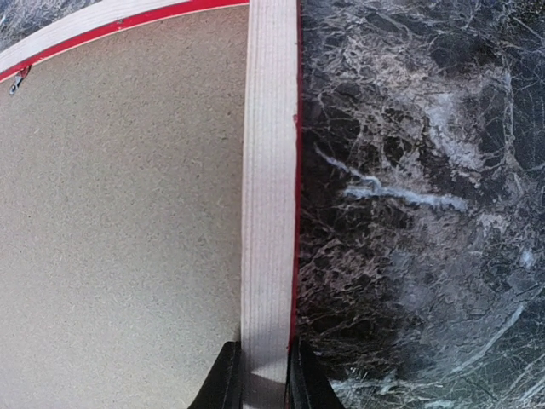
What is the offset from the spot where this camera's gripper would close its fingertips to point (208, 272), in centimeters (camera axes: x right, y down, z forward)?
(-2.1, -2.7, 1.2)

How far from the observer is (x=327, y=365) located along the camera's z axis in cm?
10.1

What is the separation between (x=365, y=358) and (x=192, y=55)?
0.137 metres

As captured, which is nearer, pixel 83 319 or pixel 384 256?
pixel 384 256

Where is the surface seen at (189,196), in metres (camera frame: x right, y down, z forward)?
(-0.028, -0.003, 0.106)

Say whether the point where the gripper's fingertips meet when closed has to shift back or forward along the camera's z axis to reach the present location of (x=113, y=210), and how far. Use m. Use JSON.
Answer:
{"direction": "forward", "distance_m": 0.018}

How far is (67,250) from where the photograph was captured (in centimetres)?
11.8

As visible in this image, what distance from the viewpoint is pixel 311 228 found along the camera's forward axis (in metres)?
0.100

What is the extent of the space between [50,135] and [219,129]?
0.095 meters

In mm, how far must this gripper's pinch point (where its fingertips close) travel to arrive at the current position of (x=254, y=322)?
12

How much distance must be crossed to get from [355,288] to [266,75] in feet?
0.267

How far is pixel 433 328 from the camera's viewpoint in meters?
0.092

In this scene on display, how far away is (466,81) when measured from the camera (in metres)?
0.086

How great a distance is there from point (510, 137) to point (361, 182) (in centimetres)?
6.7

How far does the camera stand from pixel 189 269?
107 mm

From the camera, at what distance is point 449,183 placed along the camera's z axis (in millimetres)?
90

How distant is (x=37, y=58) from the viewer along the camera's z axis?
0.119 meters

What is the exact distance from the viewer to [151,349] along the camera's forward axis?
0.112 m

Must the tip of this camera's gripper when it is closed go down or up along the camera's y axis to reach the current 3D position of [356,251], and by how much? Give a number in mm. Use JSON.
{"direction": "up", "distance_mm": 36}

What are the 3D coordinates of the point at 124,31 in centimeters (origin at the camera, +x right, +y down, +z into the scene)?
(-6.5, -8.1, 10.8)

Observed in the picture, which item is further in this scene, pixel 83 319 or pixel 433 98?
pixel 83 319

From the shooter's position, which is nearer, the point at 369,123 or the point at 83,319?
the point at 369,123

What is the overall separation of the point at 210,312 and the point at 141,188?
55 millimetres

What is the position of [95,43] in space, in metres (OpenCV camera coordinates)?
(-0.083, -0.079, 0.112)

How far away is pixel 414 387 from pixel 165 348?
0.107 meters
